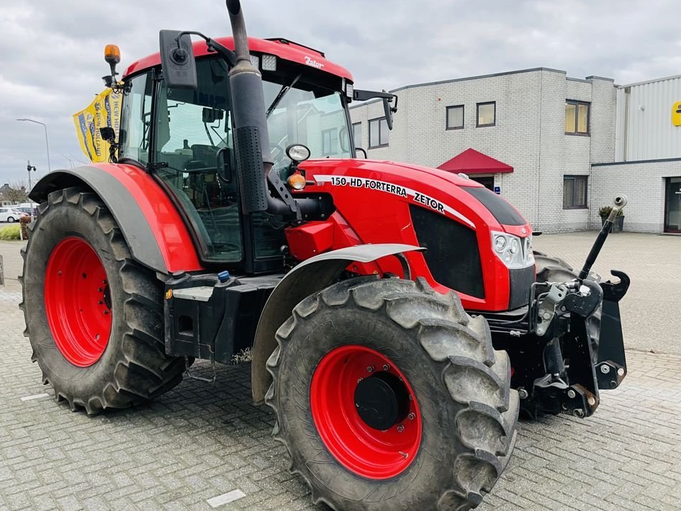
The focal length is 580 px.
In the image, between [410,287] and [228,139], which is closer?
[410,287]

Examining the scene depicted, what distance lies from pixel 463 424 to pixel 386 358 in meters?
0.47

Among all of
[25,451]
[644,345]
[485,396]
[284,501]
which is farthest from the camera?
[644,345]

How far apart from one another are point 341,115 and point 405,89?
2185 centimetres

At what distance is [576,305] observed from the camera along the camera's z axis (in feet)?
10.9

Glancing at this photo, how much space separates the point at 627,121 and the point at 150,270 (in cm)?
2547

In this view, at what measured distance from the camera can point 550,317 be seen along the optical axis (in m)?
3.31

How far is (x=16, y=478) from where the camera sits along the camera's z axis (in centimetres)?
339

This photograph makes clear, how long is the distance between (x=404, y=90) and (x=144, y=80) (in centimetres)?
2203

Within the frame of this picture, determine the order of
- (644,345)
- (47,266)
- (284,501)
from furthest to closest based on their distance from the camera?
(644,345)
(47,266)
(284,501)

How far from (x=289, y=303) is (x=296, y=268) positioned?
330mm

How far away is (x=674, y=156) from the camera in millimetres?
23958

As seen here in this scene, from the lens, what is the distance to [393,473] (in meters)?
2.83

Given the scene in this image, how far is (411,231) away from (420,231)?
5cm

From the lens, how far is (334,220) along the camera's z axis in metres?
3.88

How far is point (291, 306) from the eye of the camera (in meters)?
3.37

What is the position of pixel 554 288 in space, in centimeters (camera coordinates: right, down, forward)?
(122, 19, 332)

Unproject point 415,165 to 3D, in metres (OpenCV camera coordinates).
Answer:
(0.52, -0.62, 4.05)

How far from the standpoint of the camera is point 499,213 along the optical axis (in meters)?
3.61

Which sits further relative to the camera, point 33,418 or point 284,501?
point 33,418

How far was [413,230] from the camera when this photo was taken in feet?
11.9

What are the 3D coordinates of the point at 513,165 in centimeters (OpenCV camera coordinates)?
(709, -367, 2383)

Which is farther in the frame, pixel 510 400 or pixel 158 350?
pixel 158 350
